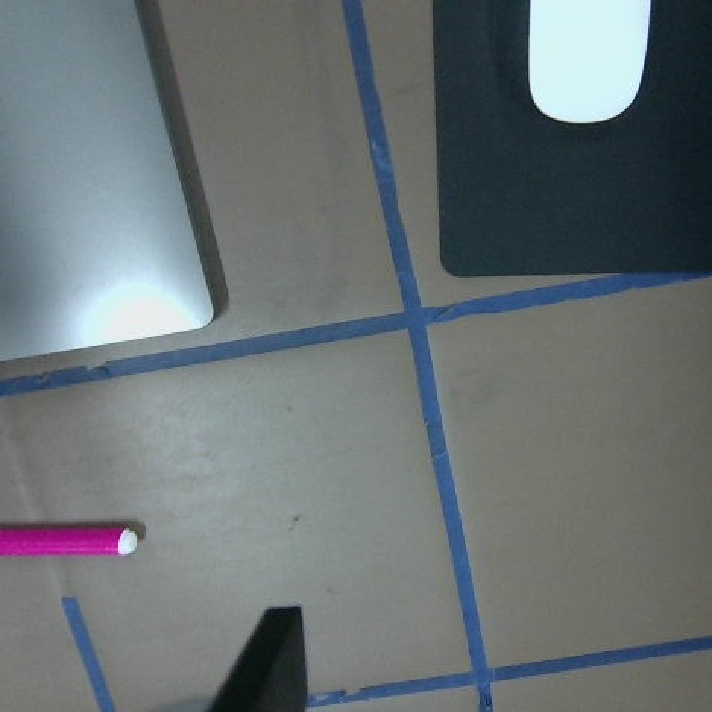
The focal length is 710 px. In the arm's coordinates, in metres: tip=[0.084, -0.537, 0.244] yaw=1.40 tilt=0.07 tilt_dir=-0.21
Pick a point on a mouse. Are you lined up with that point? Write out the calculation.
Mouse: at (589, 61)
Going straight down, the gripper lands at: (484, 387)
Error right in the picture ≈ 0.055 m
Error up in the picture ≈ 0.170 m
Picture right, in the arm's axes = (cos(yaw), sin(yaw)) = (cos(1.40), sin(1.40)) = (0.170, 0.985)
Picture up, in the arm's axes = (-sin(yaw), cos(yaw)) = (-0.985, 0.170)
Move = error right × picture right + error up × picture up = 0.055 × (0.170, 0.985) + 0.170 × (-0.985, 0.170) = (-0.158, 0.083) m
Goal = tip + move = (0.084, -0.537) + (-0.158, 0.083) = (-0.074, -0.454) m
Length of the move = √((-0.158)² + 0.083²) = 0.178 m
Lined up (within 0.02 m)? 0.178 ≥ 0.02, so no
